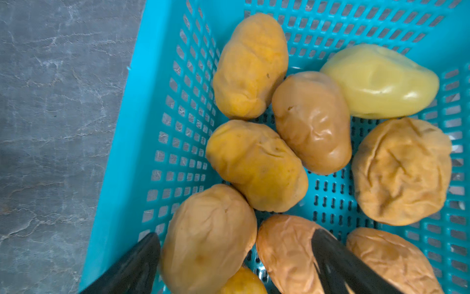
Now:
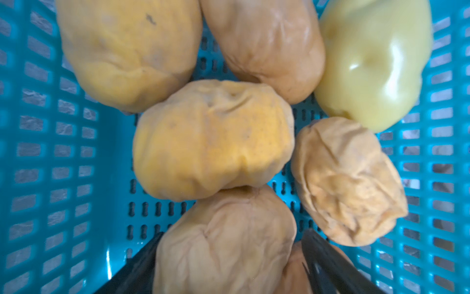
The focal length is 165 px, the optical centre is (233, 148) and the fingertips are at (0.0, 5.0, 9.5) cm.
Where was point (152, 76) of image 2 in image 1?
[258, 103]
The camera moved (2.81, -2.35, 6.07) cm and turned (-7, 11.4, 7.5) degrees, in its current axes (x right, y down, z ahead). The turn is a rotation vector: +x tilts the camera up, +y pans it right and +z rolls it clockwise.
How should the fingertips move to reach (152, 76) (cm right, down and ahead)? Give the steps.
In image 1: (258, 103)
Lens distortion: small
Corrected for the turn = (258, 103) rotated by (7, -11.4, -7.5) degrees = (218, 80)
Disparity in x = 218 - 152 = 66 px
Pixels from centre = 218 - 233 = -15 px
Depth = (focal length · move right - pixels from centre · move ahead) / disparity = (165 · 2.81 - (-15) · 6.07) / 66 = (463.65 - (-91.05)) / 66 = 554.7 / 66 = 8.4 cm
Right of the camera ≈ -4.2 cm
Down from the camera ≈ -3.4 cm
Offset = (right, down, depth) - fingertips = (-4.2, -3.4, 8.4) - (0.0, 5.0, 9.5) = (-4.2, -8.4, -1.1) cm
If I closed now, would that point be between the fingertips? no
